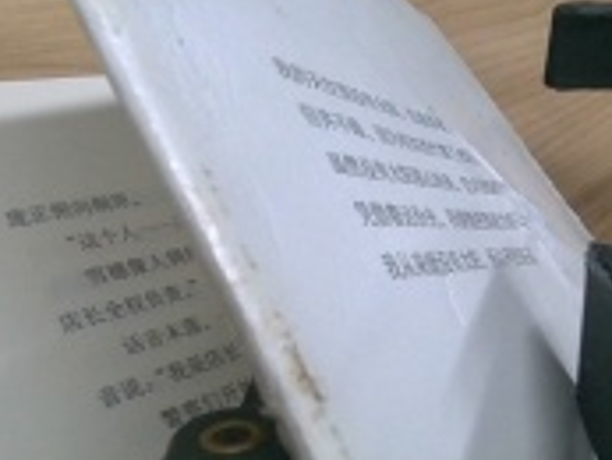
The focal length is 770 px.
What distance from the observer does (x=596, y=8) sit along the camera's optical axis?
21.2cm

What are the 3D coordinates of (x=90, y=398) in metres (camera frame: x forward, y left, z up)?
(0.137, 0.037, -0.029)

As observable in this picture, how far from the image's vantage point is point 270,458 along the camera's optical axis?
0.073 metres

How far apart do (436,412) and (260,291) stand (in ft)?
0.087

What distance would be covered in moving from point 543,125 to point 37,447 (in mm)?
227

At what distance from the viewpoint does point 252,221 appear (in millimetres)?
78

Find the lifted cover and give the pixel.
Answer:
[362,199]

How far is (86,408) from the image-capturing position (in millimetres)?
134

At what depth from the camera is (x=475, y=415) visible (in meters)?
0.089

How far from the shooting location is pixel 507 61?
31.1 cm

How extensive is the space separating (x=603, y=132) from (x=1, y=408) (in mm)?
265

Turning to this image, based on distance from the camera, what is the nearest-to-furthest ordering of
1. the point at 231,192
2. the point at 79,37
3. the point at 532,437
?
the point at 231,192 → the point at 532,437 → the point at 79,37

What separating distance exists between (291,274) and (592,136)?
0.869ft

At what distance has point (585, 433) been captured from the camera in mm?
119

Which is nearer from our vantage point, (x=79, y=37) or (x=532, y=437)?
(x=532, y=437)

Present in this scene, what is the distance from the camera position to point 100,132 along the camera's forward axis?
179 millimetres

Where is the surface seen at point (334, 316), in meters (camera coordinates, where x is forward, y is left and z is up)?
(0.080, -0.003, -0.009)
